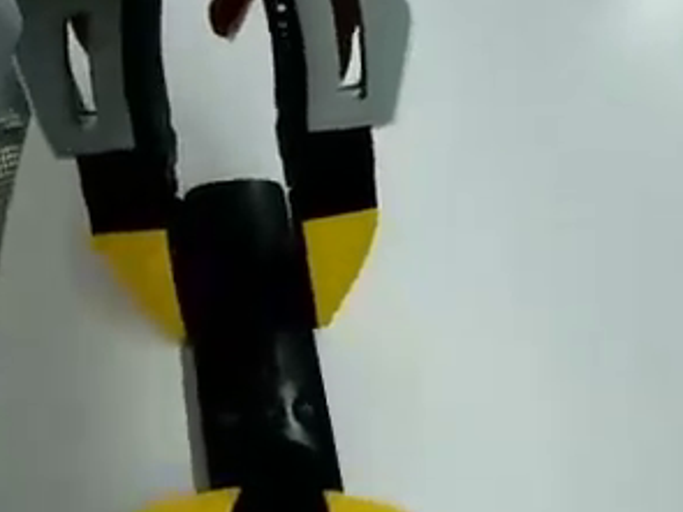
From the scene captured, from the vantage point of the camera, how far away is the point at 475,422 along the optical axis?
0.511ft

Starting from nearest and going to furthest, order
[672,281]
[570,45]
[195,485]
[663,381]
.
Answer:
[195,485]
[663,381]
[672,281]
[570,45]

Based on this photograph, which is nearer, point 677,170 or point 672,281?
point 672,281

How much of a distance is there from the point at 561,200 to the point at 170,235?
173 mm

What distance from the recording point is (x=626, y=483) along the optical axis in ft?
0.49

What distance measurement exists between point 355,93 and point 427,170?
0.317 ft

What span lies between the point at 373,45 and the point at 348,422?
0.365 ft

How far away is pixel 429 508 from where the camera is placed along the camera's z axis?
0.14 meters

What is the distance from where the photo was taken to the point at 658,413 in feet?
0.54

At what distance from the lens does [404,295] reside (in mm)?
176

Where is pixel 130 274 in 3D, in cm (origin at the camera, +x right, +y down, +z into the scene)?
(-6.0, 0.5, 13.0)

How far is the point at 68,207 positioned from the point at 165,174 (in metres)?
0.08

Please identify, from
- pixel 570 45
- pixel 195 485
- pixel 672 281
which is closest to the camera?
pixel 195 485

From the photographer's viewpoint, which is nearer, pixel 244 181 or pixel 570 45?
pixel 244 181

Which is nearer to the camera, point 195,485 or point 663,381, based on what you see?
point 195,485

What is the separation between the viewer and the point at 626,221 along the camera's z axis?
21.3cm

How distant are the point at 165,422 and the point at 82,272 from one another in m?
0.07

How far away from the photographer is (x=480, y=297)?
0.18m

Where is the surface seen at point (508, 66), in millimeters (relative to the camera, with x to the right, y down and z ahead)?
(99, -109, 258)

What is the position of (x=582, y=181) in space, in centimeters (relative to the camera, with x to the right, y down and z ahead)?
(12.0, -3.6, 22.0)

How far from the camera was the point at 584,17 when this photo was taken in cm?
31.5

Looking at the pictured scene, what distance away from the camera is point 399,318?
171 millimetres

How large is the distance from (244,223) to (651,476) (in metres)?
0.19
